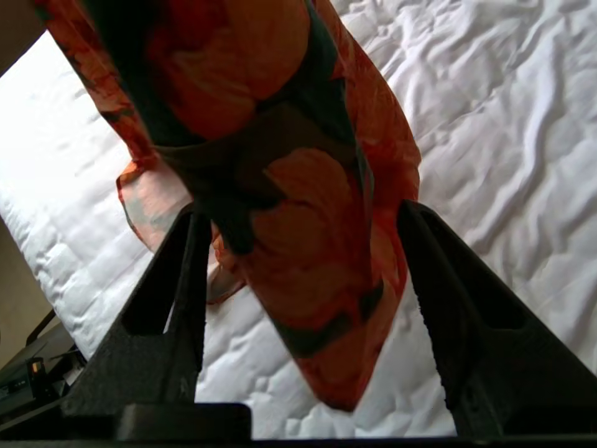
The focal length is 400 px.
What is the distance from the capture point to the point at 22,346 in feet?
4.158

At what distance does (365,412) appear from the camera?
0.478 meters

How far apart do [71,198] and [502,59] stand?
2.252 ft

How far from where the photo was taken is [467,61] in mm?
558

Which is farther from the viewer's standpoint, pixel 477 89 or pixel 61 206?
pixel 61 206

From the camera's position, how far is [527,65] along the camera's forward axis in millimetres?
542

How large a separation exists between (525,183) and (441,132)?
0.394ft

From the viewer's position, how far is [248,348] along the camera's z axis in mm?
528

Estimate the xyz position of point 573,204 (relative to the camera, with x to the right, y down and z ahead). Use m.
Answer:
(0.325, -0.023, 0.488)

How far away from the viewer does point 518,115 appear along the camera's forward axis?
52.9 centimetres

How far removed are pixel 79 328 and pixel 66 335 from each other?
449mm

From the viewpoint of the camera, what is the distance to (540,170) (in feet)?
1.660

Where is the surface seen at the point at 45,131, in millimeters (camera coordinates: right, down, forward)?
(-461, -168, 690)

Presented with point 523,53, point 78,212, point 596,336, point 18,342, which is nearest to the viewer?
point 596,336

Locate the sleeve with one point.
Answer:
(305, 186)

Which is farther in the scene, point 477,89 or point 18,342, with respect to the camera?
point 18,342

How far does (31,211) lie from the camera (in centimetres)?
65.7

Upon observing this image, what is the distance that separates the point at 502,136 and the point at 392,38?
0.706 ft
